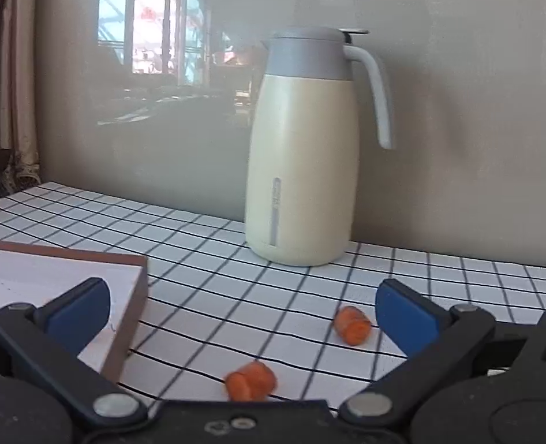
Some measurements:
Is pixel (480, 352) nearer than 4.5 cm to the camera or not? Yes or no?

no

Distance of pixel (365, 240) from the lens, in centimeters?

62.3 cm

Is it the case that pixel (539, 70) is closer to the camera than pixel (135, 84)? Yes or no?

yes

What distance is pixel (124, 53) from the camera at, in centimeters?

65.9 cm

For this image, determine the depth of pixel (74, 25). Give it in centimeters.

67.3 cm

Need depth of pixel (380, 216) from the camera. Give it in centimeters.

60.7 cm

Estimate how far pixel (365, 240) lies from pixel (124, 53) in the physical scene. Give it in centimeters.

49.6 cm

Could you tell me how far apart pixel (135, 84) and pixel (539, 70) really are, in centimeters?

62.7 cm

